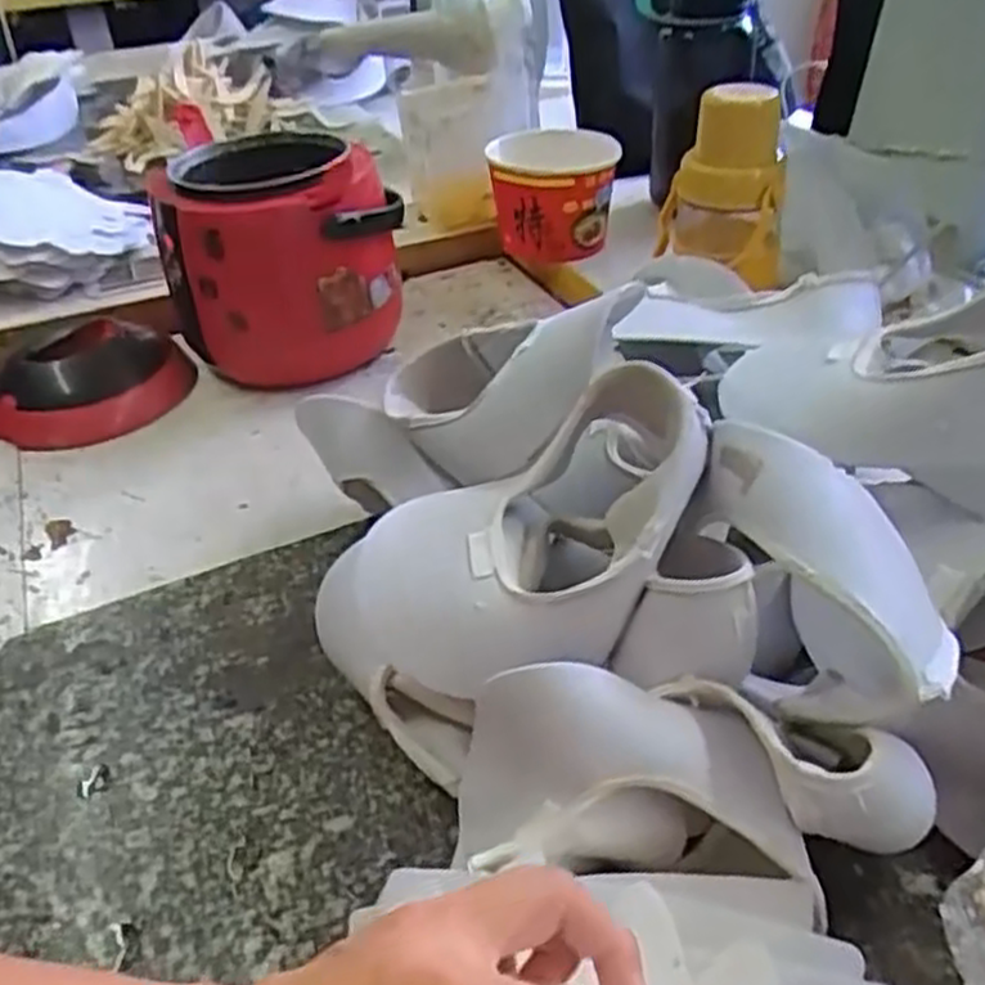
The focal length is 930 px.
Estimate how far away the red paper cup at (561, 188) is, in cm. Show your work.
Edges: (485, 157), (621, 157)
Real span ≈ 12.9 cm
Span in the image = 621 - 485 = 136 px
Depth = focal length · real span / span in the image = 930 · 12.9 / 136 = 88.2 cm
